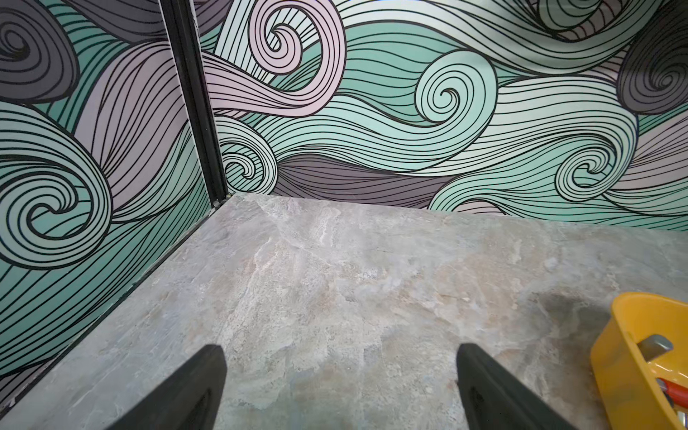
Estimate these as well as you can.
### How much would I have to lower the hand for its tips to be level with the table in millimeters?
130 mm.

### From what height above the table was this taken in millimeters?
223 mm.

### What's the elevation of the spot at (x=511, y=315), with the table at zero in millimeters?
0 mm.

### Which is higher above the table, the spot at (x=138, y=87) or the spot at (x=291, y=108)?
The spot at (x=138, y=87).

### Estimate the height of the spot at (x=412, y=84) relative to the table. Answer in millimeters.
198 mm.

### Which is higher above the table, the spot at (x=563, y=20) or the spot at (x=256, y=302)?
The spot at (x=563, y=20).

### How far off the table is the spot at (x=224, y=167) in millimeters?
41 mm.

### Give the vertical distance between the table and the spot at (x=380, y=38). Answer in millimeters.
256 mm.

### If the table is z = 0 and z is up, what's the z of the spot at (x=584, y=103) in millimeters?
183 mm.

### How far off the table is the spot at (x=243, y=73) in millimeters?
203 mm.

